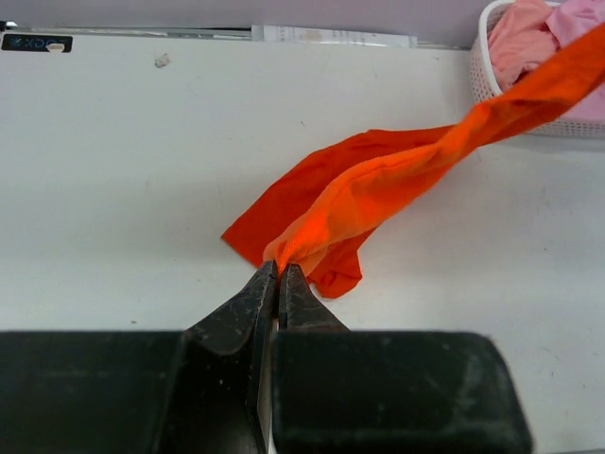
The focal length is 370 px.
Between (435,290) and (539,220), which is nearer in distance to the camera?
(435,290)

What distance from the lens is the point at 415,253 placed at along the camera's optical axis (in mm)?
591

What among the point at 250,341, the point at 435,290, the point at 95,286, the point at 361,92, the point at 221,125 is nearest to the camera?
the point at 250,341

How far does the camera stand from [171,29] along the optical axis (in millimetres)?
682

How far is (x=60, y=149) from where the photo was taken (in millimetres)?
579

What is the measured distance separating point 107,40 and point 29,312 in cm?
46.9

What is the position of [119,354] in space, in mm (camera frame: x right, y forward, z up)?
(-16, 33, -11)

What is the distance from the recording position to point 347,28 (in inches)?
28.10

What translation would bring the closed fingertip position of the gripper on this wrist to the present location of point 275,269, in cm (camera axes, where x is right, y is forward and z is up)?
(-0.2, -1.2, 0.3)

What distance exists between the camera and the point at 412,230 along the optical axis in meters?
0.601

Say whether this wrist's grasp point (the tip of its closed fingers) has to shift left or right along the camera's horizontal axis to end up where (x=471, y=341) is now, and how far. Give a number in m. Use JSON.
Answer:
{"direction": "right", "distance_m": 0.022}

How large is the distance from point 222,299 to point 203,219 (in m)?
0.125

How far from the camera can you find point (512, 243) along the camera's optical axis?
2.010 ft

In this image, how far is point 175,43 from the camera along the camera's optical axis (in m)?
0.655

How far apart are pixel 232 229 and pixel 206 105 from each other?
0.224m

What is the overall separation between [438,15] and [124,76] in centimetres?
57.7

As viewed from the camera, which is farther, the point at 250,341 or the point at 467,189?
the point at 467,189

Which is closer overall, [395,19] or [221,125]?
[221,125]

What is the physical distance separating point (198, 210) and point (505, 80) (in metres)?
0.532

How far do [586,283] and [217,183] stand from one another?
0.625m

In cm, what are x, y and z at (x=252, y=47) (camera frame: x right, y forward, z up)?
(-7.7, 66.9, 33.1)

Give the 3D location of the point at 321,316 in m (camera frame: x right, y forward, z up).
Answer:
(0.006, 0.091, -0.021)

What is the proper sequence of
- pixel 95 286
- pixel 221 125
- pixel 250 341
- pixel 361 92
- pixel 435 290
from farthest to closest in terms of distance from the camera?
pixel 361 92 → pixel 221 125 → pixel 435 290 → pixel 95 286 → pixel 250 341

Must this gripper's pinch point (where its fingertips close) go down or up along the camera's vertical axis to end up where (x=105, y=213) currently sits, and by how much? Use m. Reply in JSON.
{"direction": "up", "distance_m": 0.043}

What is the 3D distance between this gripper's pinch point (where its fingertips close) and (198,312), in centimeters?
41.5

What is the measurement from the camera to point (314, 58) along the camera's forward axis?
67.6cm

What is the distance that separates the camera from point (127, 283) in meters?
0.534
